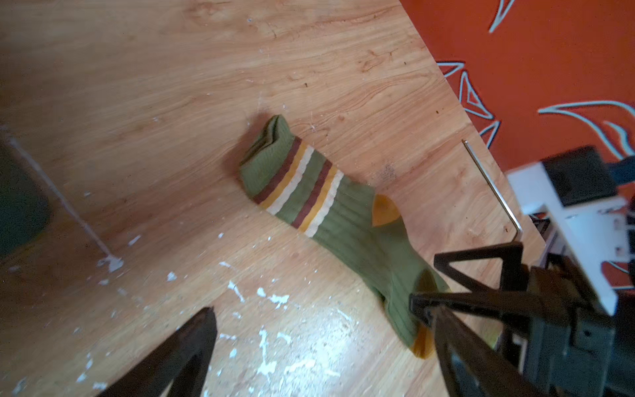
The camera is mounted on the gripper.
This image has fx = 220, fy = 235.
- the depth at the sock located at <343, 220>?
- 257 millimetres
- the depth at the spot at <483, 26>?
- 411 millimetres
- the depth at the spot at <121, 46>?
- 224 millimetres
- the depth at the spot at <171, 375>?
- 69 millimetres
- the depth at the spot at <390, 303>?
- 255 millimetres
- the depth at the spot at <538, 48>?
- 369 millimetres
